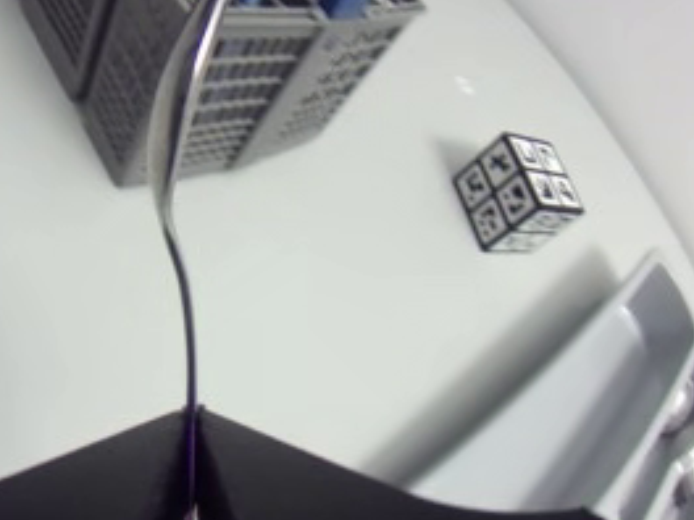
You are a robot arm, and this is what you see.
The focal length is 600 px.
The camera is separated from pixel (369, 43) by twenty-nine centimetres.
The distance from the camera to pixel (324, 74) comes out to twenty-nine centimetres.
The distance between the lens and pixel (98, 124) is twenty-eight centimetres.
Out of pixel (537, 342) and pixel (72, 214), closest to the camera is pixel (72, 214).
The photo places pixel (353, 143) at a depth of forty centimetres.
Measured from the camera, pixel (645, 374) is forty-five centimetres away.
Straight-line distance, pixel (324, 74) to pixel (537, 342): twenty-four centimetres.
